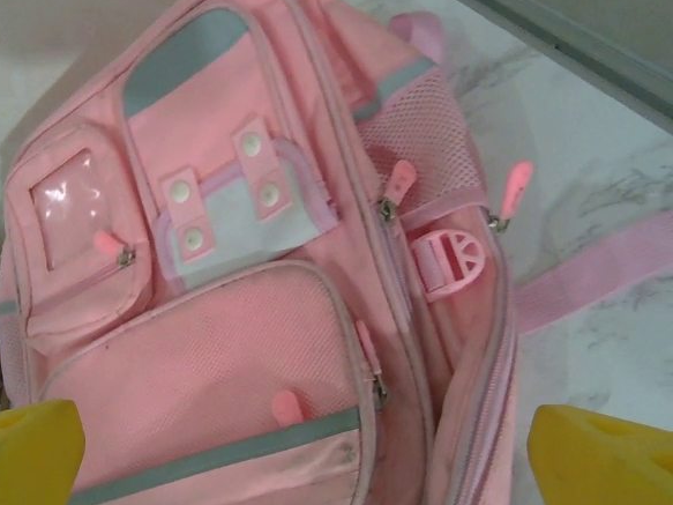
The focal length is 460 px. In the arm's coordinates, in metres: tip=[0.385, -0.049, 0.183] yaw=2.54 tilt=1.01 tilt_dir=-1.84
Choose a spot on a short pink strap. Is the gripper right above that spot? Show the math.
Short pink strap: pixel (638, 252)
Where the gripper would land: (438, 464)
Error right in the picture ≈ 0.102 m
Error up in the picture ≈ 0.098 m
Picture right, in the arm's axes = (cos(yaw), sin(yaw)) = (cos(2.54), sin(2.54)) = (-0.824, 0.566)
Picture up, in the arm's axes = (-sin(yaw), cos(yaw)) = (-0.566, -0.824)
Move = error right × picture right + error up × picture up = 0.102 × (-0.824, 0.566) + 0.098 × (-0.566, -0.824) = (-0.140, -0.023) m
Goal = tip + move = (0.385, -0.049) + (-0.140, -0.023) = (0.245, -0.072) m
Length of the move = √((-0.140)² + (-0.023)²) = 0.142 m
Lined up (within 0.02 m)? 0.142 ≥ 0.02, so no
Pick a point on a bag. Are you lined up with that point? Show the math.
Bag: pixel (255, 275)
Where the gripper would land: (438, 464)
Error right in the picture ≈ -0.085 m
Error up in the picture ≈ 0.097 m
Picture right, in the arm's axes = (cos(yaw), sin(yaw)) = (cos(2.54), sin(2.54)) = (-0.824, 0.566)
Picture up, in the arm's axes = (-sin(yaw), cos(yaw)) = (-0.566, -0.824)
Move = error right × picture right + error up × picture up = -0.085 × (-0.824, 0.566) + 0.097 × (-0.566, -0.824) = (0.015, -0.128) m
Goal = tip + move = (0.385, -0.049) + (0.015, -0.128) = (0.400, -0.177) m
Length of the move = √(0.015² + (-0.128)²) = 0.129 m
Lined up (within 0.02 m)? 0.129 ≥ 0.02, so no
